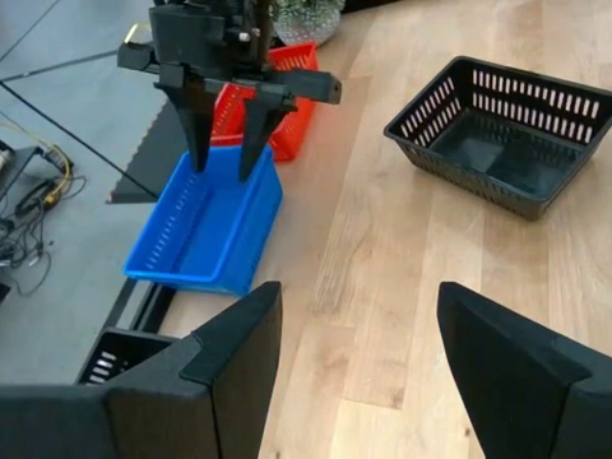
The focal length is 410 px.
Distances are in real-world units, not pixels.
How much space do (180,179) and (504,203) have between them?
0.322 m

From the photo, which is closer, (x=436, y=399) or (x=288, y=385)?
(x=436, y=399)

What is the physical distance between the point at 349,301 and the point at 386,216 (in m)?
0.090

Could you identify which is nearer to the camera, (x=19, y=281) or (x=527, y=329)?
(x=527, y=329)

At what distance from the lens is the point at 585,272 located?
0.286m

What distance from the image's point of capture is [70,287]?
6.400 ft

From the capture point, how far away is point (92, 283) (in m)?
1.899

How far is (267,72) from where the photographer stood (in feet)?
1.074

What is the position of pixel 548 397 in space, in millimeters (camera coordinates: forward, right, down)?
(61, 37, 26)

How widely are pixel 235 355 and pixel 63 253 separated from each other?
7.852ft

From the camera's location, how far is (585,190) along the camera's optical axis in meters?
0.319

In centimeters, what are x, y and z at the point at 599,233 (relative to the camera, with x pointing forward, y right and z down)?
(29.6, 22.0, 0.3)

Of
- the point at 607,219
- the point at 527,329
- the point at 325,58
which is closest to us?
the point at 527,329

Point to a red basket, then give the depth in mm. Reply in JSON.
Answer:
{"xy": [291, 131], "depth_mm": 466}

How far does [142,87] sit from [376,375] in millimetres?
2905

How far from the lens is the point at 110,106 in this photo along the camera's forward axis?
281.1 cm

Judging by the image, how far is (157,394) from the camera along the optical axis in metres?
0.043

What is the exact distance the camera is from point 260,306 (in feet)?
0.289
